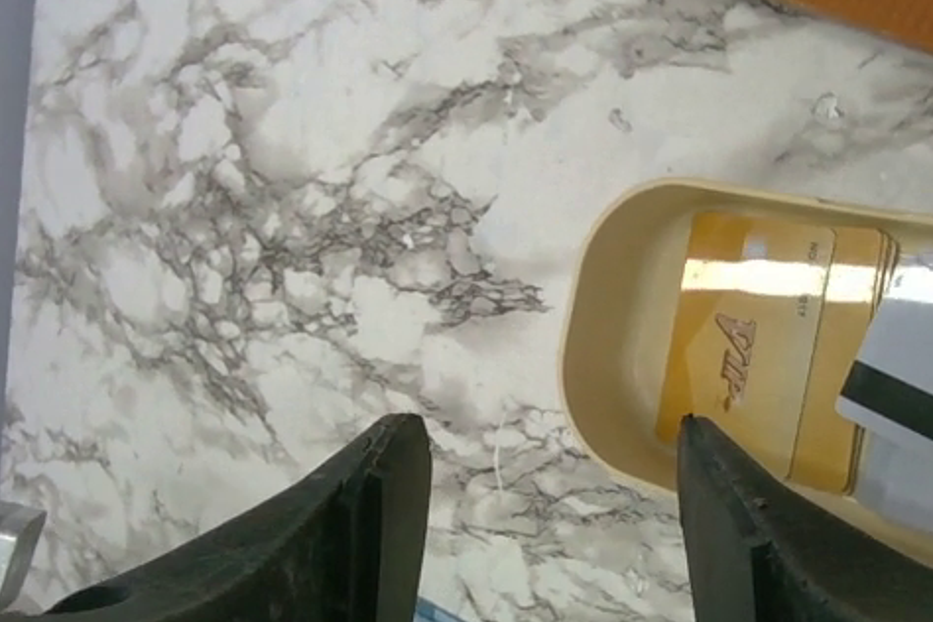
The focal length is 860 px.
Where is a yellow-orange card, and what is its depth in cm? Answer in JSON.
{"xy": [756, 258], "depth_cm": 29.6}
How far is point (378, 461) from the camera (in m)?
0.116
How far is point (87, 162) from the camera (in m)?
0.615
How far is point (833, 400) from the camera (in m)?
0.279
